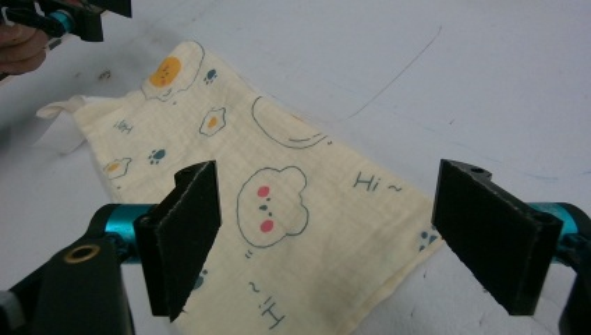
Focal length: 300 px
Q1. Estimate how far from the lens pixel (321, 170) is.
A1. Approximately 19.9 centimetres.

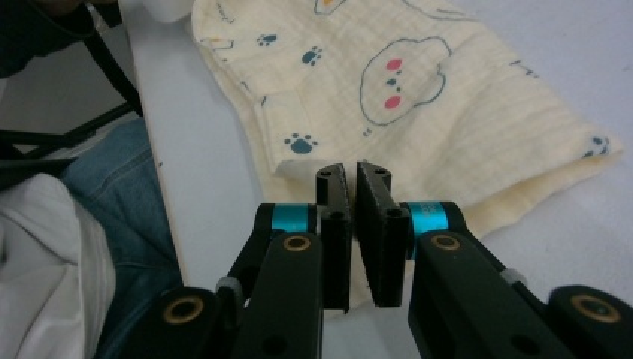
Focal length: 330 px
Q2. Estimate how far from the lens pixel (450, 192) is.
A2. Approximately 13.0 centimetres.

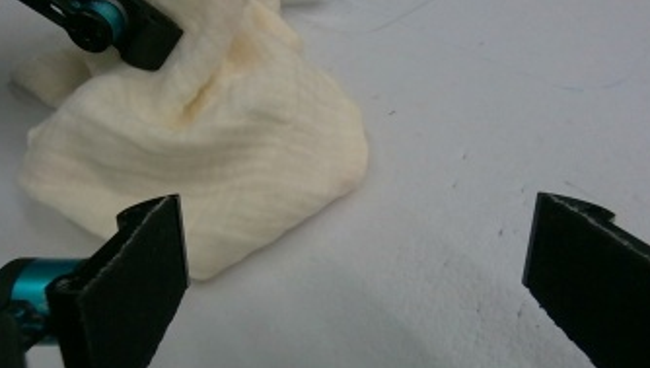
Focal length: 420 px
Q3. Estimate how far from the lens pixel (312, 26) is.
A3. Approximately 27.1 centimetres.

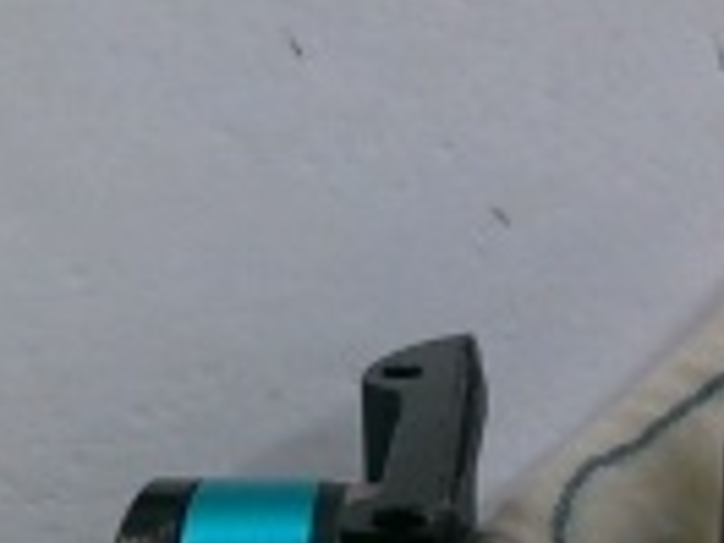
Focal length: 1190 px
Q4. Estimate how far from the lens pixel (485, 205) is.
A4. Approximately 13.1 centimetres.

